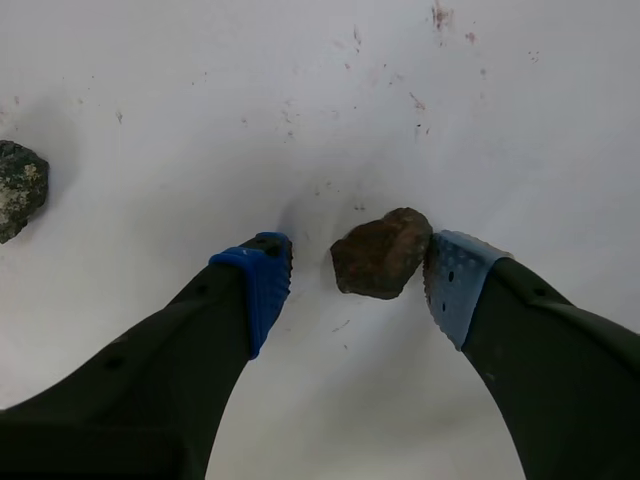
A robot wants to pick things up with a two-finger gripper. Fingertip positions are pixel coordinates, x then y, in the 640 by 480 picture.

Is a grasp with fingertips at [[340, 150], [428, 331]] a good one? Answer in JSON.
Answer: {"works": true}

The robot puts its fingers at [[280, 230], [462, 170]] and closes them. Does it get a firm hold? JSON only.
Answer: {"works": false, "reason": "slips"}

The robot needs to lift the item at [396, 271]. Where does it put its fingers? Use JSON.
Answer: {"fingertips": [[345, 202], [410, 299]]}

